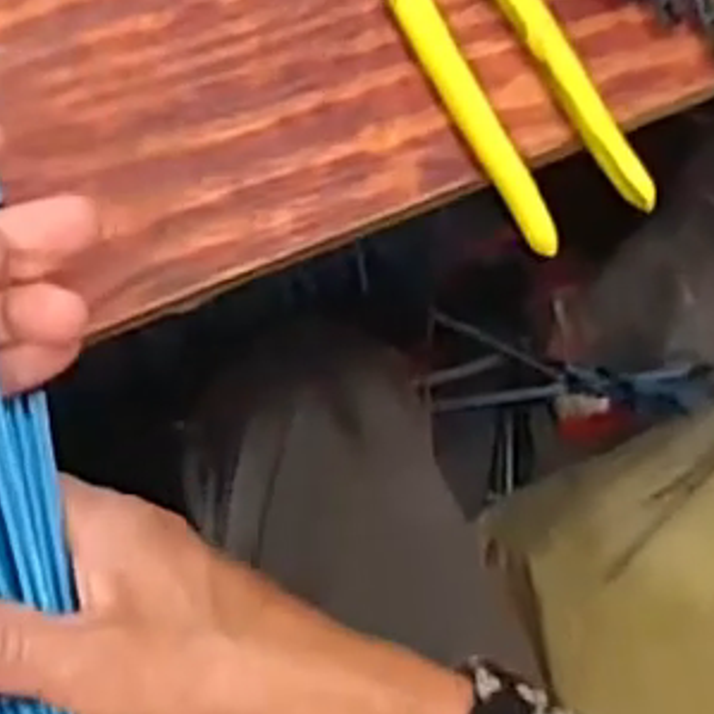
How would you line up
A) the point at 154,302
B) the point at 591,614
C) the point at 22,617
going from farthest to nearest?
1. the point at 591,614
2. the point at 154,302
3. the point at 22,617

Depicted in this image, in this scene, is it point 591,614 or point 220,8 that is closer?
point 220,8

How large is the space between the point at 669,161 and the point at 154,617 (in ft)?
2.901

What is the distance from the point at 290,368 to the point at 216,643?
0.336 meters

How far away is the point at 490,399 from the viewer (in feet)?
4.019

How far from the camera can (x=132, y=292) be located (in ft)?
1.425

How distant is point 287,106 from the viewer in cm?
45.5

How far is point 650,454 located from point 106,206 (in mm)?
715

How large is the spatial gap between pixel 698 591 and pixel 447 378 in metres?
0.380

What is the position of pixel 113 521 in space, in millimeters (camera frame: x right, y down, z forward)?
(-72, 48, 400)

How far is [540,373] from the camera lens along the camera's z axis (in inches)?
47.98

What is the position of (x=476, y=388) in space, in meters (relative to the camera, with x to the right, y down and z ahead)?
(0.107, 0.026, 1.221)

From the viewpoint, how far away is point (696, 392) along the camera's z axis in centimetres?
121.8

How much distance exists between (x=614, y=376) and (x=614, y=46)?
762mm

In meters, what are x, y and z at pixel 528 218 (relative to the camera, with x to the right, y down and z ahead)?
(0.056, -0.045, 0.436)

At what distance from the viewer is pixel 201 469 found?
74.0 cm

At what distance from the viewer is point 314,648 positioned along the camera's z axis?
1.270 ft

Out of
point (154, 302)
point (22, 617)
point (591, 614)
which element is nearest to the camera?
point (22, 617)

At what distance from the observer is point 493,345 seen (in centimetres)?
121.4

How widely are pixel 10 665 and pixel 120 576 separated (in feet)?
0.125

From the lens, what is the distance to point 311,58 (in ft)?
1.512
